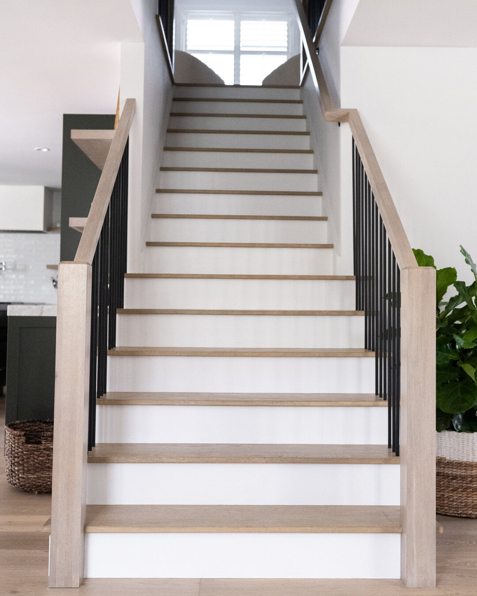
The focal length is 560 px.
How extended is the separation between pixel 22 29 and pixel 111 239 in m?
1.37

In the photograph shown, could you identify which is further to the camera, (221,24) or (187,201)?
(221,24)

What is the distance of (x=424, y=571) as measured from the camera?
1783 millimetres

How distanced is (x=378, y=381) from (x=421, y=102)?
5.69 ft

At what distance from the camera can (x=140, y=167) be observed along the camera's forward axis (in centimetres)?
298

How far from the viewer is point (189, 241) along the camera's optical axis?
3.43 metres

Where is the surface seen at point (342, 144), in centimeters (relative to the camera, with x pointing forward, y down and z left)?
(315, -86, -59)

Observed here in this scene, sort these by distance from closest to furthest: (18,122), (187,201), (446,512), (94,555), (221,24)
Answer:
(94,555)
(446,512)
(187,201)
(18,122)
(221,24)

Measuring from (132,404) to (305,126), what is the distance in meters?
3.00

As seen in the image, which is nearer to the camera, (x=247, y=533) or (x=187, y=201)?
(x=247, y=533)

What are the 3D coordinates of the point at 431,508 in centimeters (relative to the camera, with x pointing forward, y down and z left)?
(179, 67, -62)

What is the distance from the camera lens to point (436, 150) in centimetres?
320

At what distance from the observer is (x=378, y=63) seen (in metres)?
3.18

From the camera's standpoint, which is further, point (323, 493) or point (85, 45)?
point (85, 45)

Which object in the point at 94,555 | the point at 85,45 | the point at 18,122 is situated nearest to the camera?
the point at 94,555

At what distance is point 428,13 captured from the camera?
279 centimetres

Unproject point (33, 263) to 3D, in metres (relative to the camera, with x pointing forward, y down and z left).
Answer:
(7.25, -0.45, 2.64)

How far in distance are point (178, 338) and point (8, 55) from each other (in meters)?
1.96

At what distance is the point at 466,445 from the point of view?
2.49 meters

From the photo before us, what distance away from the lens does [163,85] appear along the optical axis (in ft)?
13.0

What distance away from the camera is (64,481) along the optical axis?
1.75 metres

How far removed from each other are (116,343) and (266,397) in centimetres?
81

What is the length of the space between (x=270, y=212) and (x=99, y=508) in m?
2.25
